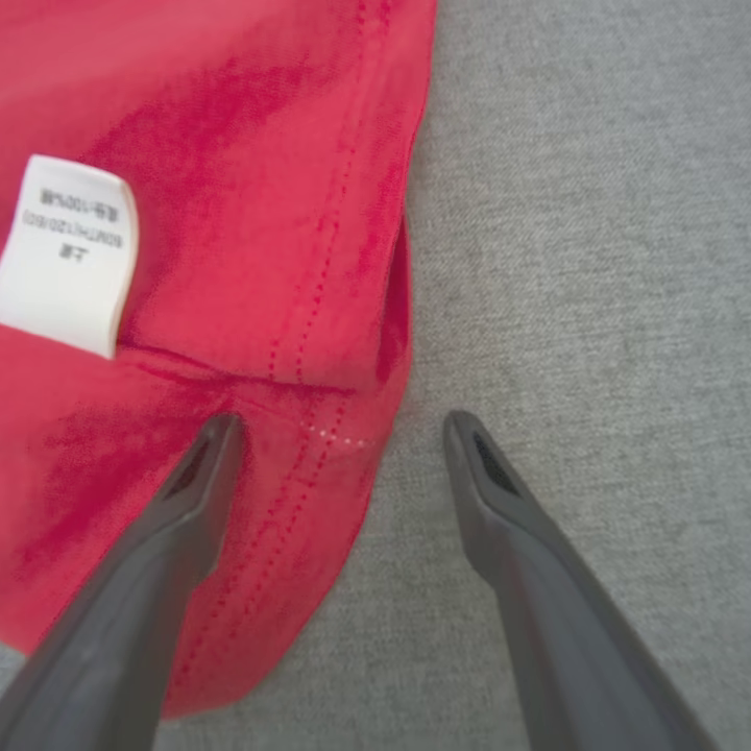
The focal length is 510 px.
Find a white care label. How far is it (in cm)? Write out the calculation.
Pixel: (59, 288)
Edges: (47, 337), (98, 169)
Apparent size = √((98 − 47)² + (337 − 169)²) = 176 px
Real size ≈ 3.2 cm
Depth = focal length × real size / apparent size = 510 × 3.2 / 176 = 9.3 cm
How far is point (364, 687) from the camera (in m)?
0.095
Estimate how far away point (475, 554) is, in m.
0.086
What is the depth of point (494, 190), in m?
0.116
